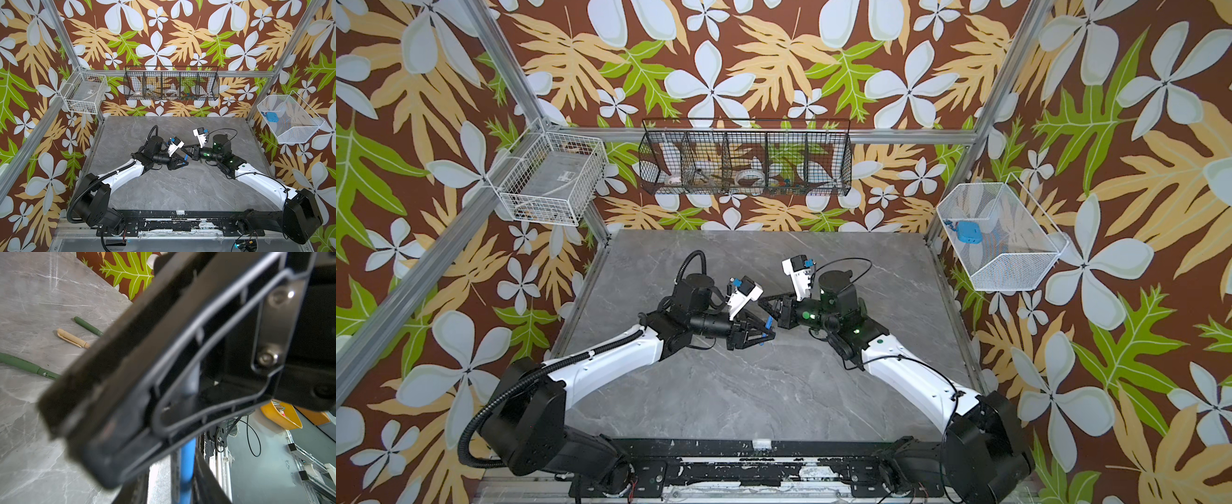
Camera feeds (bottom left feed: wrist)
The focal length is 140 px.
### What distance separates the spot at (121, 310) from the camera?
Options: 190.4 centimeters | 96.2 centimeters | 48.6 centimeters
48.6 centimeters

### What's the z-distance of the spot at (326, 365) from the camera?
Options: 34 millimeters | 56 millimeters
56 millimeters

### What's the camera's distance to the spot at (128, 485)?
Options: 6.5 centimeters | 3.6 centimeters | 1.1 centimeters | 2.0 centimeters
6.5 centimeters

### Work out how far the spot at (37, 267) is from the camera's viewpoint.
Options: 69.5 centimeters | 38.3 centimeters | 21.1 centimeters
38.3 centimeters

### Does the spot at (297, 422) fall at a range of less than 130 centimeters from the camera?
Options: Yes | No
Yes

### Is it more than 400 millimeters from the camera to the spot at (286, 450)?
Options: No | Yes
Yes

